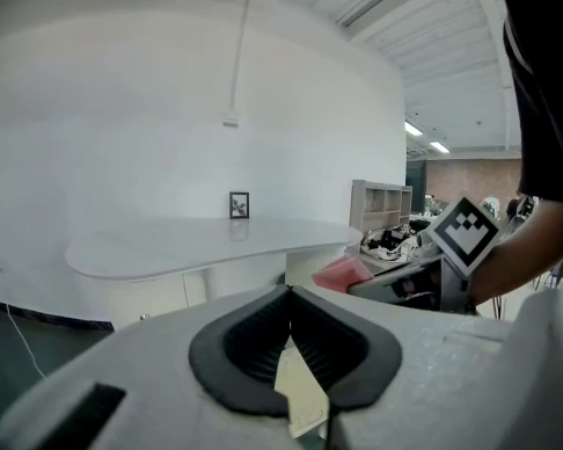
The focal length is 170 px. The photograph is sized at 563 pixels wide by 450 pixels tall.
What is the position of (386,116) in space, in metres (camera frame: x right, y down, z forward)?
(1.135, -1.144, 1.475)

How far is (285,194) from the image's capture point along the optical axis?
1135mm

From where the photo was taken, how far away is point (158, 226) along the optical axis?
741mm

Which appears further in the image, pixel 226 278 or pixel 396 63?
pixel 396 63

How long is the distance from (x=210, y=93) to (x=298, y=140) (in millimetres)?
636

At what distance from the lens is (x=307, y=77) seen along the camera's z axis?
101.9 cm

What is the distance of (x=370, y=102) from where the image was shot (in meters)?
1.338

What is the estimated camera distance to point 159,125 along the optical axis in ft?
2.394

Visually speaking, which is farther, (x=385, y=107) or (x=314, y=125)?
(x=385, y=107)

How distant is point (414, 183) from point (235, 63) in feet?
8.147

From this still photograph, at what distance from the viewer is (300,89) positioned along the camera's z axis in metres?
1.020

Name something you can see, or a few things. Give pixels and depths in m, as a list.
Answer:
- pink cloth [341, 275]: 0.243 m

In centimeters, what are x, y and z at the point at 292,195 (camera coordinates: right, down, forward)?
(7.4, -19.9, 115.8)

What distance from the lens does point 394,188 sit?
4.936 feet

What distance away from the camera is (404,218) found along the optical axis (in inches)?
67.16

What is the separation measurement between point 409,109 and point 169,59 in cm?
400.6

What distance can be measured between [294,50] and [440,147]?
17.288 feet

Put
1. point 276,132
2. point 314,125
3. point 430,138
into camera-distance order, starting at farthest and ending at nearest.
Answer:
1. point 430,138
2. point 314,125
3. point 276,132
